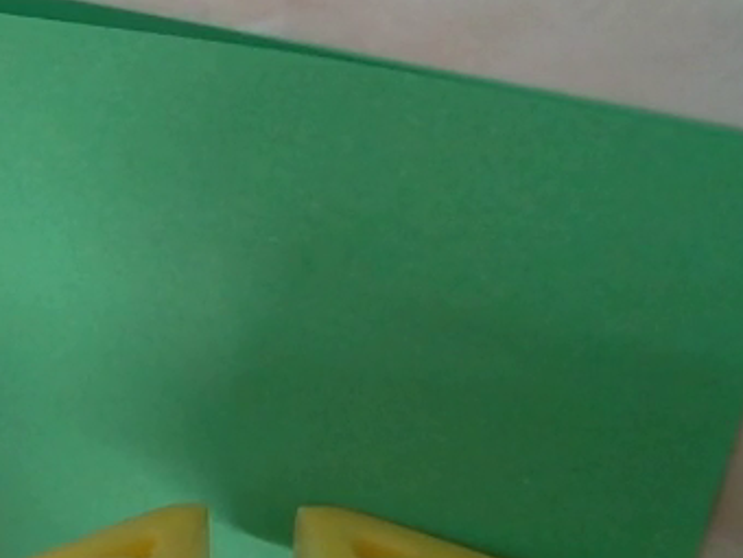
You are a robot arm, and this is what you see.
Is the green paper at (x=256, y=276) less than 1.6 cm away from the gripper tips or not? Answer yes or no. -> No.
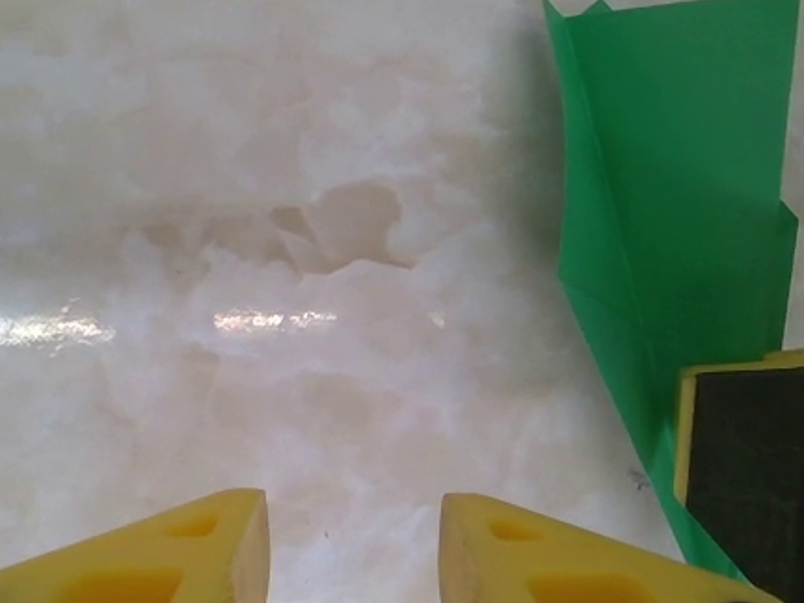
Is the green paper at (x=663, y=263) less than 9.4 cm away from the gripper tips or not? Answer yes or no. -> No.
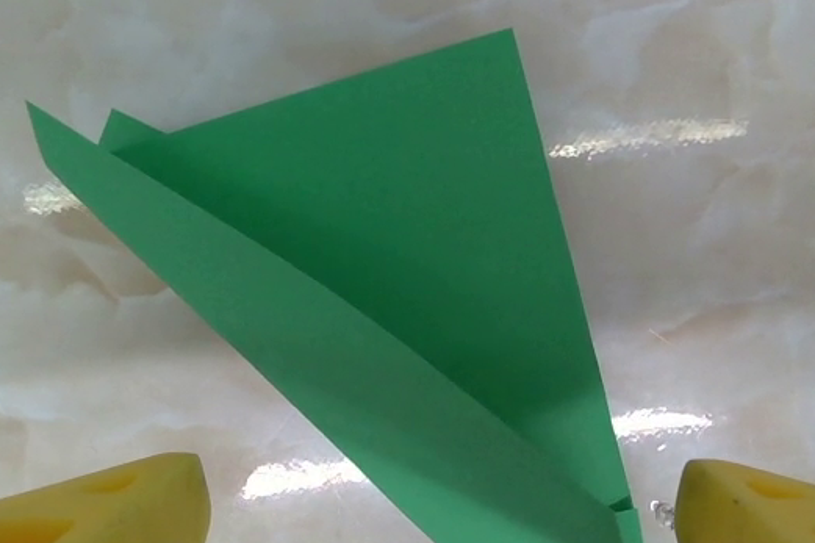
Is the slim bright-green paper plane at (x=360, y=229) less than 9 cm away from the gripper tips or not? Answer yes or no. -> Yes.
